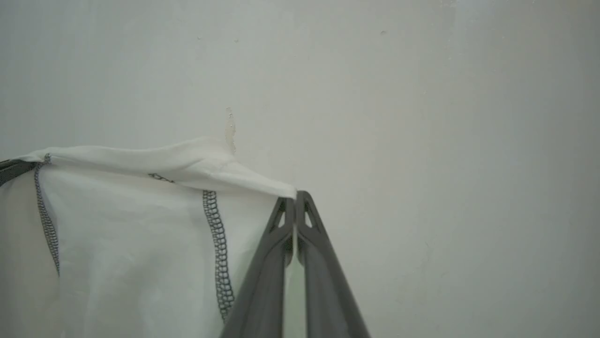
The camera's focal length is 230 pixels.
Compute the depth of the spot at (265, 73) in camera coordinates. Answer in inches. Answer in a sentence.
The distance from the camera to the spot at (265, 73) is 17.4 inches.
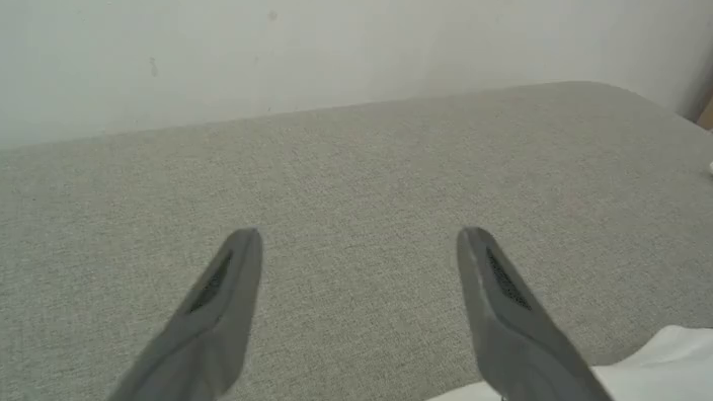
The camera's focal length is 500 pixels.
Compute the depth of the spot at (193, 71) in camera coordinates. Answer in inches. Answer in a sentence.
The distance from the camera to the spot at (193, 71) is 21.0 inches.
